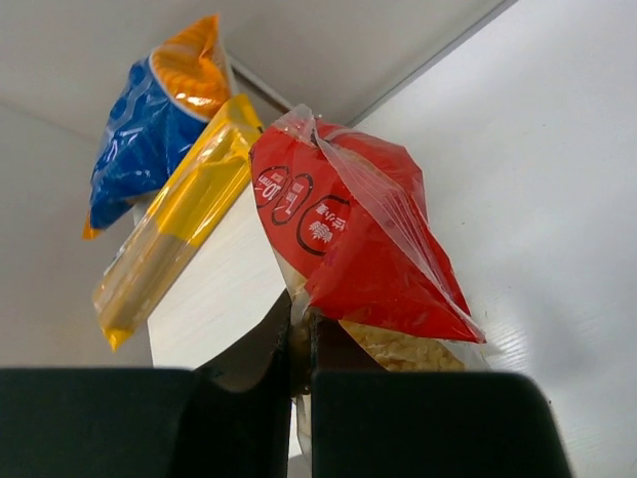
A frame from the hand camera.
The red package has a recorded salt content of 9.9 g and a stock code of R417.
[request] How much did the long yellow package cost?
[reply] I can't tell the price of the yellow package from the photo.
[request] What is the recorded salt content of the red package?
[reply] The recorded salt content of the red package is 9.9 g.
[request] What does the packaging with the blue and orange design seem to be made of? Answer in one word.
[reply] Plastic
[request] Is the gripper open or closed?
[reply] The gripper is closed, pinching part of a package.
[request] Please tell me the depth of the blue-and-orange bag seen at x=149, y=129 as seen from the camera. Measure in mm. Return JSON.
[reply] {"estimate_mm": 446}
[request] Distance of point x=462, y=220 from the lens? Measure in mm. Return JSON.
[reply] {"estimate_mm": 629}
